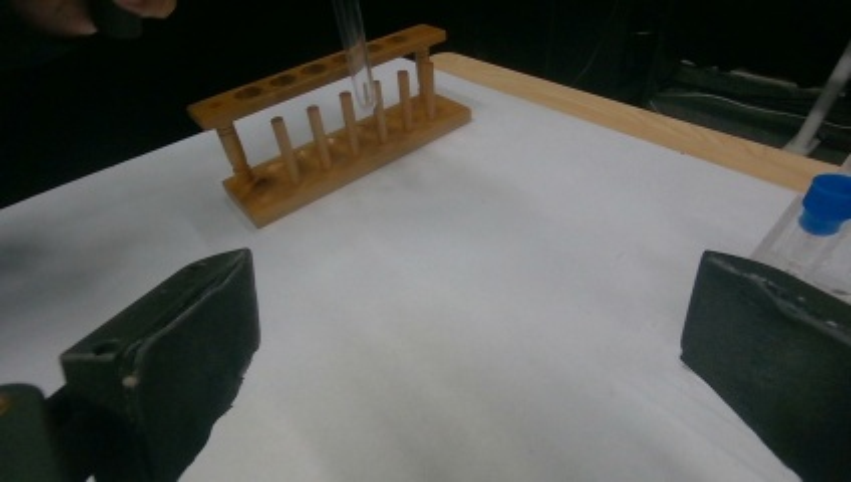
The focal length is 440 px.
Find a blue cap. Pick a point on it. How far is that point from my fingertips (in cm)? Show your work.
Where the fingertips would meet: pixel (459, 265), depth ≈ 11.2 cm
Blue cap: pixel (825, 213), depth ≈ 15.8 cm
Forward = object depth - fingertip depth = 15.8 - 11.2 = 4.6 cm
Right of the fingertips ≈ 13.8 cm
Down from the fingertips ≈ -1.6 cm
Straight-line distance = √(forward² + right² + down²) = √(4.6² + 13.8² + (-1.6)²) = 14.6 cm
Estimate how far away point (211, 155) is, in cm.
44.6
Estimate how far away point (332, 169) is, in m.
0.38
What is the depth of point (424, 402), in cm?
23.1
